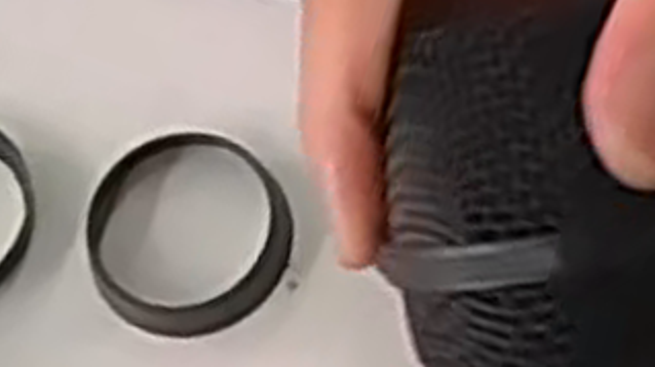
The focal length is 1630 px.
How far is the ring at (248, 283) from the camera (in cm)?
34.8
